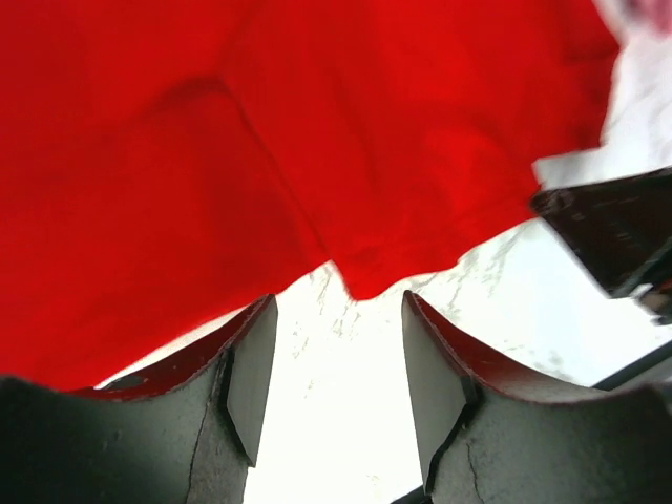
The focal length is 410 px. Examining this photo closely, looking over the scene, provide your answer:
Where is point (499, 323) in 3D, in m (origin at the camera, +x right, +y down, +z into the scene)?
(0.109, 0.049, 0.285)

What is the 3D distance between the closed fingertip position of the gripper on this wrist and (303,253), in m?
0.073

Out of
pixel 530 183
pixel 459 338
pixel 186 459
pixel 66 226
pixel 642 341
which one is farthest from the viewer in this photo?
pixel 642 341

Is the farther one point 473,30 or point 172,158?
point 473,30

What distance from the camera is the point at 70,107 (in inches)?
6.57

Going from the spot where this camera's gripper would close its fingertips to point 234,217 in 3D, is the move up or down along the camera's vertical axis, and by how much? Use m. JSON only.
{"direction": "up", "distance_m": 0.036}

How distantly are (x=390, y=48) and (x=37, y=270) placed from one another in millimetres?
191

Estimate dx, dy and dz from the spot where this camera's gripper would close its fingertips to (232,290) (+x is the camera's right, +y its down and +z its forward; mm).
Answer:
(-53, 0, 57)

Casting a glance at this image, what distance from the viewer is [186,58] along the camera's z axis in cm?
17.9

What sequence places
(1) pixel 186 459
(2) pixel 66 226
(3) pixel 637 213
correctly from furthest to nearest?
(3) pixel 637 213
(2) pixel 66 226
(1) pixel 186 459

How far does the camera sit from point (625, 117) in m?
0.294

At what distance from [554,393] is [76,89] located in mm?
197

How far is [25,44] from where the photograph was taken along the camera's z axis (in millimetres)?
160

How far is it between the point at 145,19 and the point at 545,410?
20.2cm

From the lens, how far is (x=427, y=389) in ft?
0.342

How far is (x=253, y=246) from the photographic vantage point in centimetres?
20.6

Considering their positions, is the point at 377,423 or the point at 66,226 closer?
the point at 66,226

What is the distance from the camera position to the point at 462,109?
0.730ft

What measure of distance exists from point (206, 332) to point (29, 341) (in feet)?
0.241

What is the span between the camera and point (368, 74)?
20.3 centimetres

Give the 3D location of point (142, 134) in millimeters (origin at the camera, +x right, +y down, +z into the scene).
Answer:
(-87, -52, 178)

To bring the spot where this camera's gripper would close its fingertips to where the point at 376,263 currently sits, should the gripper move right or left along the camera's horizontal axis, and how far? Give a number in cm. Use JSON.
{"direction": "right", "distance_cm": 2.1}

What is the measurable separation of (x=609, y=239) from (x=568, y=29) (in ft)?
0.453

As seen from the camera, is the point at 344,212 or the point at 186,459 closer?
the point at 186,459

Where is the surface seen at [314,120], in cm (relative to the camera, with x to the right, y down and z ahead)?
(-1.3, -6.5, 20.1)

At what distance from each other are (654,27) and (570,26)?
0.202 feet

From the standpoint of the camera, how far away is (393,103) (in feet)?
0.681
